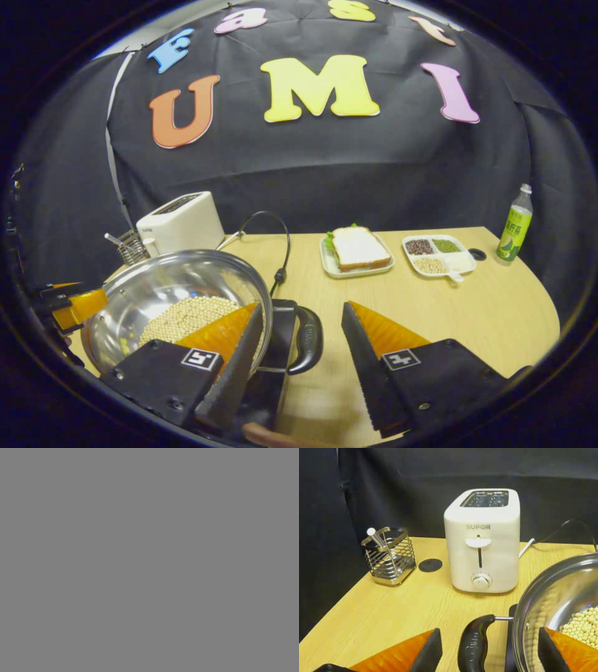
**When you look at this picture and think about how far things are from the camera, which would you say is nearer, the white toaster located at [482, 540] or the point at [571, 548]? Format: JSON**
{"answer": "white toaster located at [482, 540]"}

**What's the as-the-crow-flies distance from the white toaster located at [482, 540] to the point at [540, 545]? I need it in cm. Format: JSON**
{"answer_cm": 28.8}

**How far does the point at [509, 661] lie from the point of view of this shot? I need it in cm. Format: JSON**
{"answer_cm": 20.0}

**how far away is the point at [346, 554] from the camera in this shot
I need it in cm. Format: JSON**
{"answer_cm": 64.0}

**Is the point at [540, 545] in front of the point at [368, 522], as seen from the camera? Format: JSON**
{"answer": true}

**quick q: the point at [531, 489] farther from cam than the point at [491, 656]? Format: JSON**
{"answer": true}

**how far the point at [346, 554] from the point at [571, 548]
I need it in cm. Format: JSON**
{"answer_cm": 66.9}

